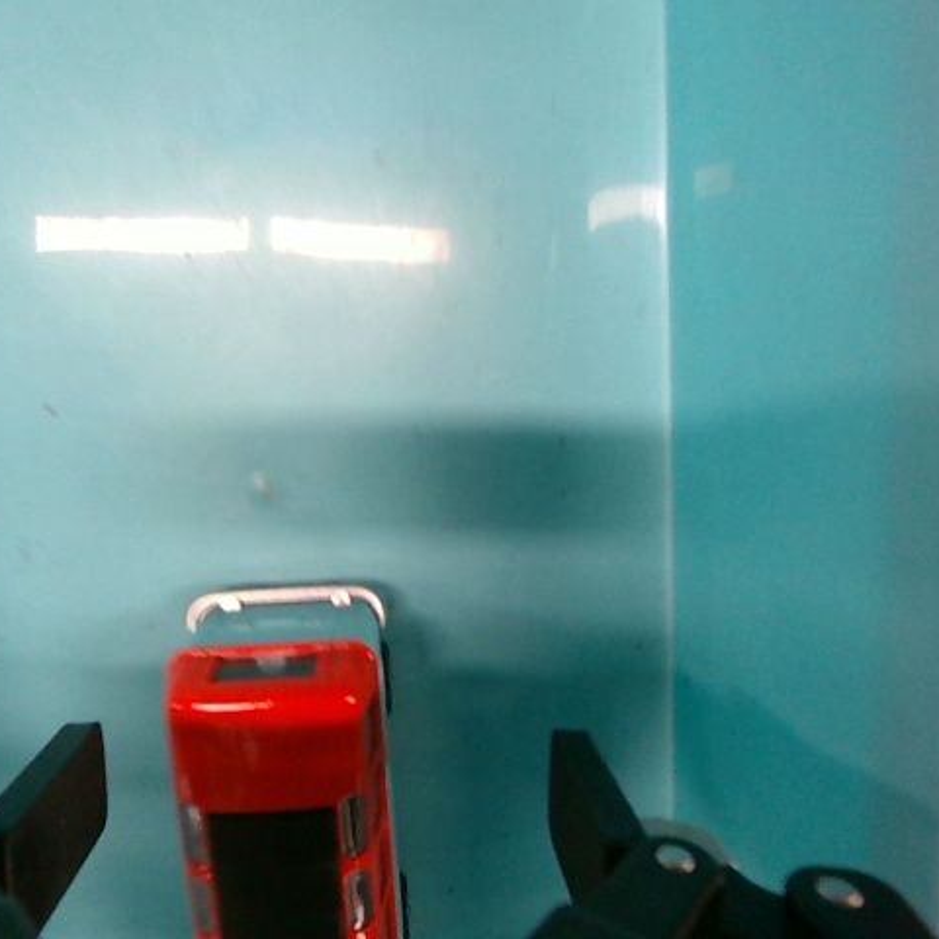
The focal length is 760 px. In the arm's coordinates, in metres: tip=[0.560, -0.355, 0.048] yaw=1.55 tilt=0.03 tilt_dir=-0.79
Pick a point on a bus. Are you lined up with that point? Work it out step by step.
Bus: pixel (276, 783)
Spot straight below the gripper: (334, 748)
Gap right in the image ≈ -0.011 m
Gap up in the image ≈ 0.000 m
Image right, in the arm's axes = (cos(yaw), sin(yaw)) = (cos(1.55), sin(1.55)) = (0.021, 1.000)
Image up, in the arm's axes = (-sin(yaw), cos(yaw)) = (-1.000, 0.021)
Move = gap right * image right + gap up * image up = -0.011 * (0.021, 1.000) + 0.000 * (-1.000, 0.021) = (0.000, -0.011) m
Target = tip + move = (0.560, -0.355) + (0.000, -0.011) = (0.560, -0.366) m
Distance to move = sqrt(0.000^2 + (-0.011)^2) = 0.011 m
Lined up (within 0.02 m)? 0.011 < 0.02, so yes
